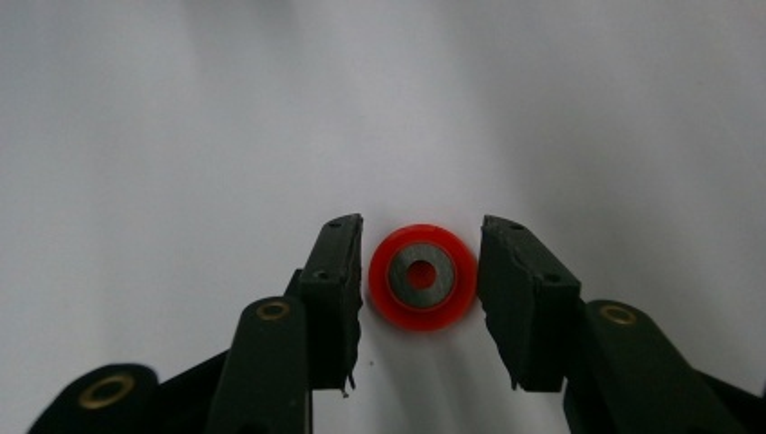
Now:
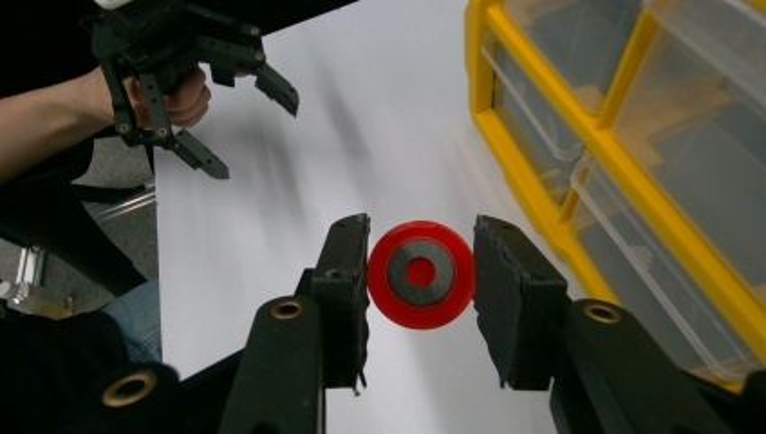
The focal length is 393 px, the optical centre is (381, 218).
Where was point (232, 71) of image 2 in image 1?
out of view
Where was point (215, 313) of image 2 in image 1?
[61, 250]
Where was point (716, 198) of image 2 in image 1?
out of view
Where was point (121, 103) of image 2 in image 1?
moved
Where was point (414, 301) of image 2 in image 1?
moved
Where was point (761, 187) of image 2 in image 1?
out of view
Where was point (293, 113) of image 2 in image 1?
out of view
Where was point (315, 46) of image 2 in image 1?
out of view
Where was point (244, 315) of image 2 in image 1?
[135, 261]
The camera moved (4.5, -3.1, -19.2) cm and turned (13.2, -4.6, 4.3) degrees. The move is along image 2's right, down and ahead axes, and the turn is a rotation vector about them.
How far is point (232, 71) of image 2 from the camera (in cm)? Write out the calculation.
Match in image 1: out of view, so can't triangulate
Depth ≈ 29.9 cm
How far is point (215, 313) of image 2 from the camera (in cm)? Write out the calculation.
Match in image 1: (61, 250)
Lens distortion: small
With the camera's turn undone = (61, 250) rotated by (-13.2, 4.6, -4.3) degrees = (102, 363)
Shift in x = 102 - 215 = -113 px
Pixels from centre = 102 - 381 = -279 px
Depth = (focal length · move right - pixels from centre · move ahead) / shift = (393 · 4.5 - (-279) · (-19.2)) / (-113) = (1768.5 - 5356.8) / (-113) = -3588.3 / (-113) = 31.8 cm
